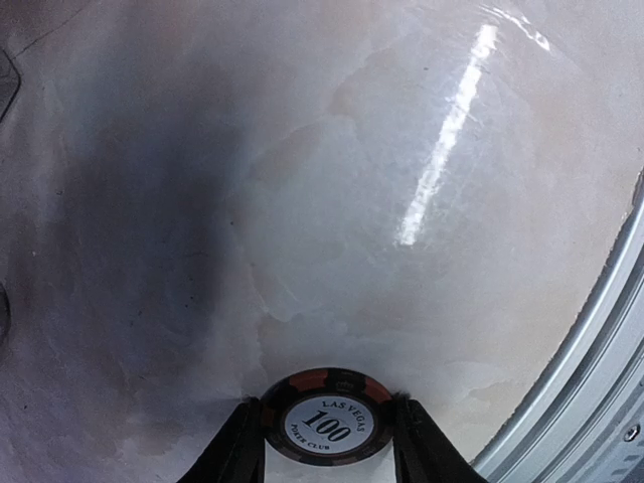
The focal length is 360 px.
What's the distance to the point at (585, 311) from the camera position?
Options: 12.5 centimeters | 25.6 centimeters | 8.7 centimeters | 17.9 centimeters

8.7 centimeters

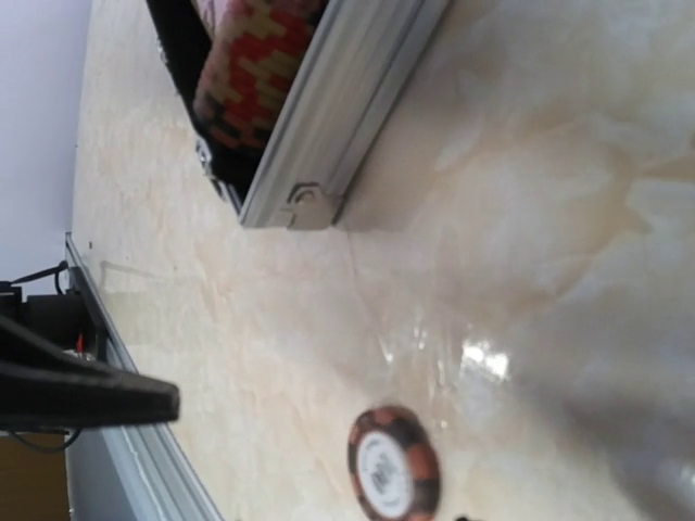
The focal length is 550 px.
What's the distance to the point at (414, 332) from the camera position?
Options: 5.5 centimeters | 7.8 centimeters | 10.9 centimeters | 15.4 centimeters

15.4 centimeters

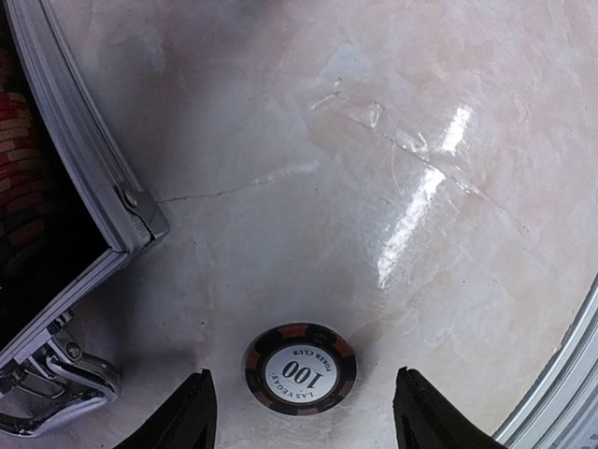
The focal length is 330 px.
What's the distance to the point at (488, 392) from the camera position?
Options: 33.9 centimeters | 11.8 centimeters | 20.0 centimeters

11.8 centimeters

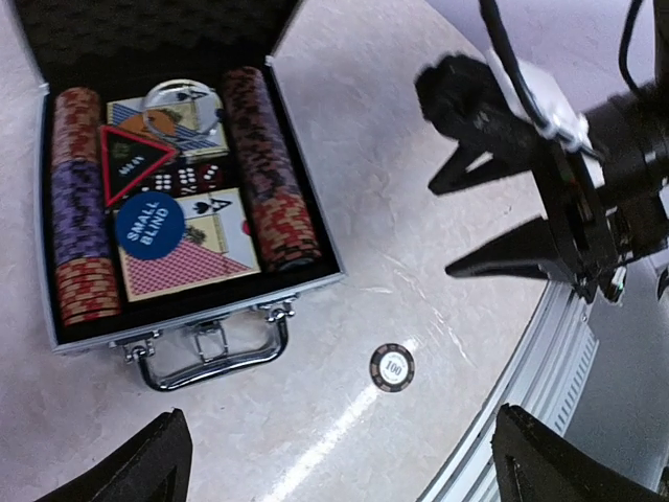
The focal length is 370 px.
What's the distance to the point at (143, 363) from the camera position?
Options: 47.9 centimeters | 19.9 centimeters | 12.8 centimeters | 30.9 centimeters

19.9 centimeters

